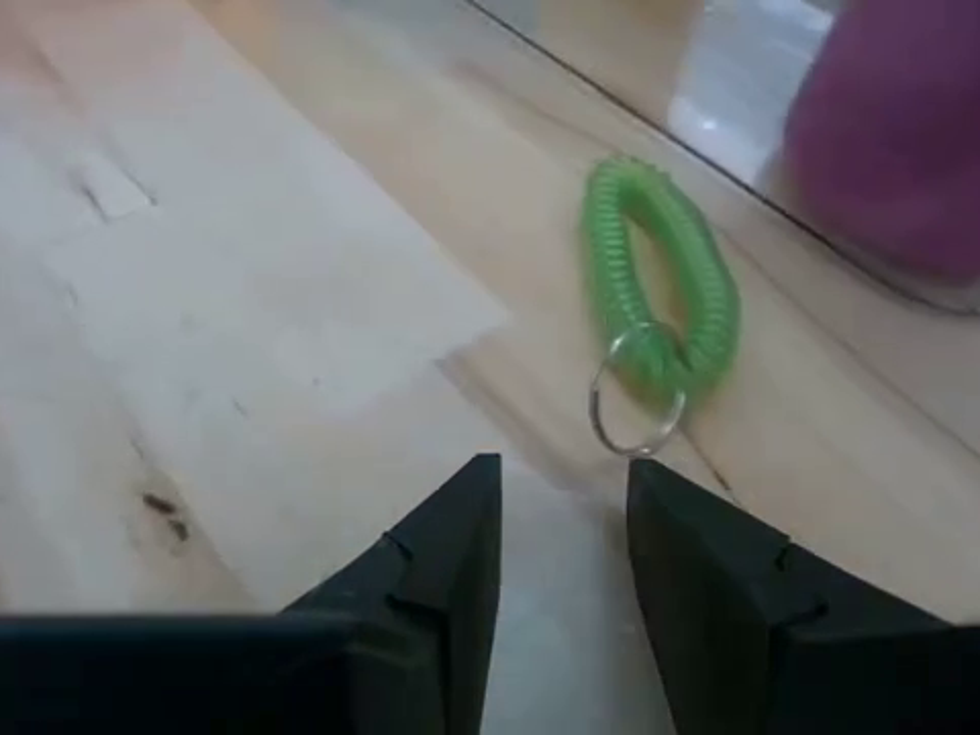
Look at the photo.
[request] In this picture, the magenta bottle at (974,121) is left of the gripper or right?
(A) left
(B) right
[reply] B
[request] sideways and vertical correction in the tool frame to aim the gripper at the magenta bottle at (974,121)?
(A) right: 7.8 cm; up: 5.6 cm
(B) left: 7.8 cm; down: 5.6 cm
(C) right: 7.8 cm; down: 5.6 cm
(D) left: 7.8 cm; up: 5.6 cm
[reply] A
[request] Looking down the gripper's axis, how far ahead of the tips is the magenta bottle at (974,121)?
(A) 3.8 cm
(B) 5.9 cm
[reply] A
